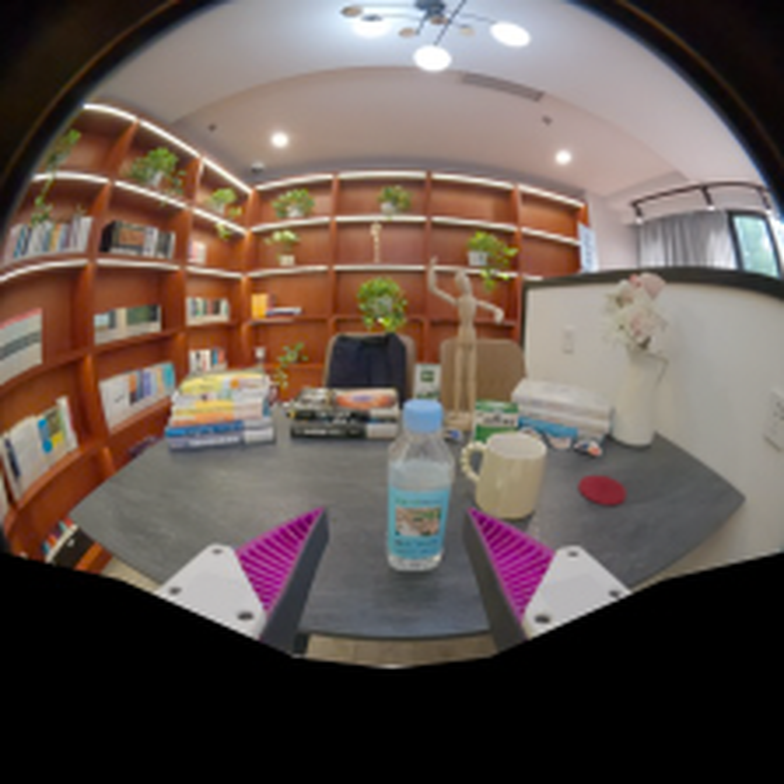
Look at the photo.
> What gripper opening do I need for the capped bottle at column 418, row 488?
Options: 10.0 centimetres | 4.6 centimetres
4.6 centimetres
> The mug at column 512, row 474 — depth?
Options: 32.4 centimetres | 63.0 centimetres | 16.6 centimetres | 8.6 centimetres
32.4 centimetres
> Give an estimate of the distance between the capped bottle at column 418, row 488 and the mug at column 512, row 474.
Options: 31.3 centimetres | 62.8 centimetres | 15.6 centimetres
15.6 centimetres
